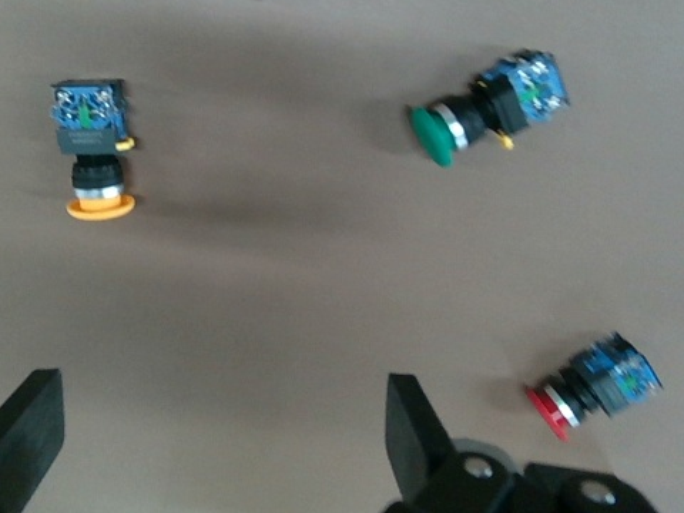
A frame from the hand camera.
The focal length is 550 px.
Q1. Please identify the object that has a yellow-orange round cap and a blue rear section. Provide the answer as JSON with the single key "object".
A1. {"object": "push-button switch"}

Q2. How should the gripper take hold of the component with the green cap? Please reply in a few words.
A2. Gently, by its sturdy body.

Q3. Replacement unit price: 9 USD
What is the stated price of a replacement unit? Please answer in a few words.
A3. 9 USD

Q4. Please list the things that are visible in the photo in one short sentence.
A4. Three push-button switches with yellow, green and red caps lie on a plain grey surface near black gripper fingers.

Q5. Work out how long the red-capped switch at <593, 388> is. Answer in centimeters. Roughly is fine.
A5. About 8 cm.

